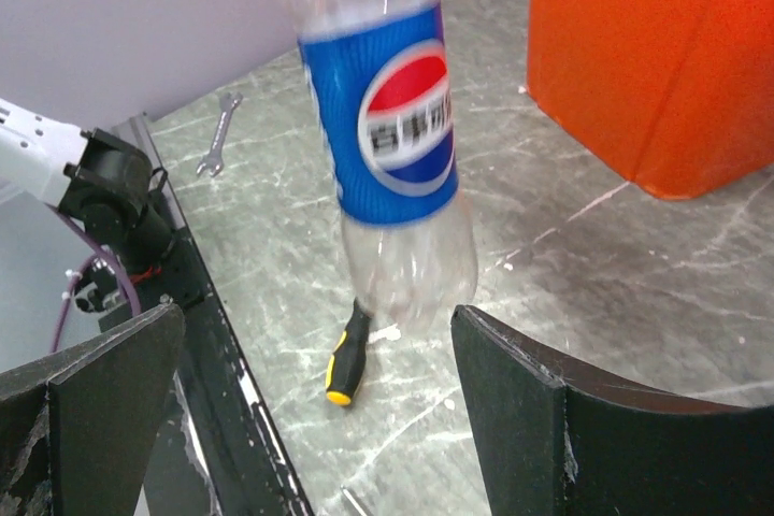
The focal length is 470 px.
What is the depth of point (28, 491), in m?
0.076
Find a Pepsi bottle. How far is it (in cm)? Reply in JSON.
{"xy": [369, 40], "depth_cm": 15.0}
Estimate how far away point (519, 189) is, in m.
0.481
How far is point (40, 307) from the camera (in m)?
0.536
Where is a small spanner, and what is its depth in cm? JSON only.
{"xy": [211, 163], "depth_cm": 62.2}
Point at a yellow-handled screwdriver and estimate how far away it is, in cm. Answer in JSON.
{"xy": [347, 359], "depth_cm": 38.7}
